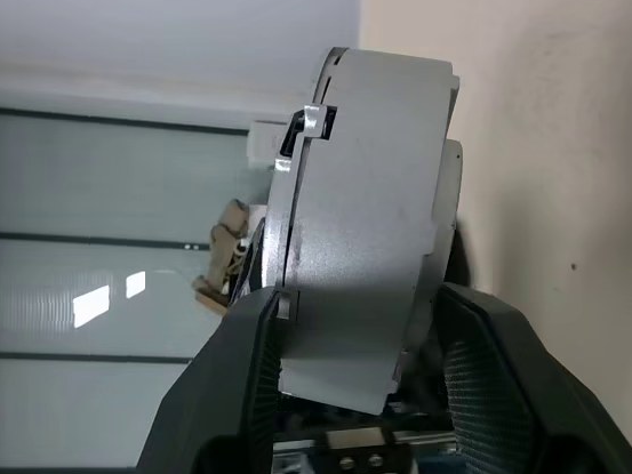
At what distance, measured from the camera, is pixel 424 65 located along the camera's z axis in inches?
3.79

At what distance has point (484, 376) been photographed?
71 millimetres

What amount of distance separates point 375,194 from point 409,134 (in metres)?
0.01

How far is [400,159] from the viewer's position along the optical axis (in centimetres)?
8.9

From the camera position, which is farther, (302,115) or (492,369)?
(302,115)

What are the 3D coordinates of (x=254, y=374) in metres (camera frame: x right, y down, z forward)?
(-0.009, 0.020, 0.064)

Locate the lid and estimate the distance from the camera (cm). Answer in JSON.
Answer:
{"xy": [294, 237], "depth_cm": 8.8}

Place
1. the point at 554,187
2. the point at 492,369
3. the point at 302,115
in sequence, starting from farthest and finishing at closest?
the point at 554,187
the point at 302,115
the point at 492,369

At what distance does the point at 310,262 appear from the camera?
0.09 metres

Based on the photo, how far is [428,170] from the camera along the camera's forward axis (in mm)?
87

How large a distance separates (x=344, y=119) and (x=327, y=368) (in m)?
0.05

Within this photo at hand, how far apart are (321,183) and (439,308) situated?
3.4 centimetres

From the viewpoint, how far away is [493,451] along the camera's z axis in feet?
0.23

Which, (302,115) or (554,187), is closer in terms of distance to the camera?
(302,115)

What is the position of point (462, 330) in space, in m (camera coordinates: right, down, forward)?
(0.026, 0.017, 0.080)

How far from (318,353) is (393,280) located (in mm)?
22

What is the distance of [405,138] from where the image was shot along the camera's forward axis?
0.09 meters

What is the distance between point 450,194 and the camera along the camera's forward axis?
8.9 cm
